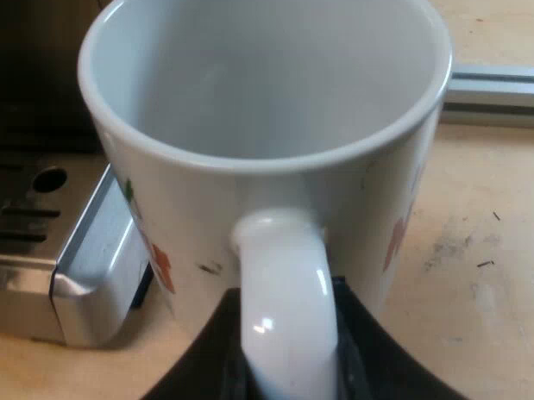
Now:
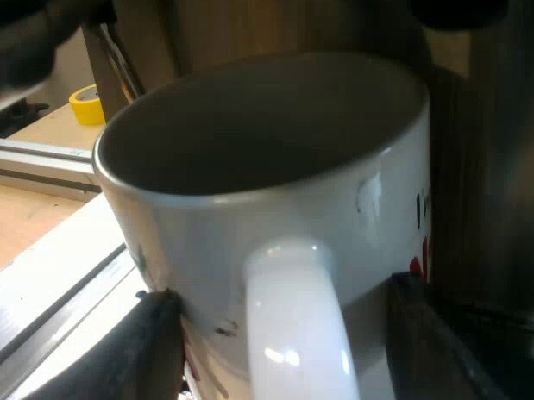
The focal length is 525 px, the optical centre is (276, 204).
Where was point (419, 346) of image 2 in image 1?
on the gripper
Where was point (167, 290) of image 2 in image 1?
on the gripper
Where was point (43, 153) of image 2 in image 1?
out of view
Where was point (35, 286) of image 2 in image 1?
out of view
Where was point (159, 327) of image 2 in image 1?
on the gripper
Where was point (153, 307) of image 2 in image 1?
on the gripper
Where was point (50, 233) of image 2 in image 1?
out of view
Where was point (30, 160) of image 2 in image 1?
out of view
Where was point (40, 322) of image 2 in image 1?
out of view
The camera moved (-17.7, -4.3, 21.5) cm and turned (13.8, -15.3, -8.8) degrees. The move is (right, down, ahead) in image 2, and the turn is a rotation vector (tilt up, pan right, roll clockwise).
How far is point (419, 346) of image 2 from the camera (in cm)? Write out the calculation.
In image 1: it moves with the camera, so can't triangulate
Depth by eye ≈ 10.2 cm
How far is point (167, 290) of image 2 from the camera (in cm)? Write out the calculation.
In image 1: it moves with the camera, so can't triangulate
Depth by eye ≈ 11.2 cm
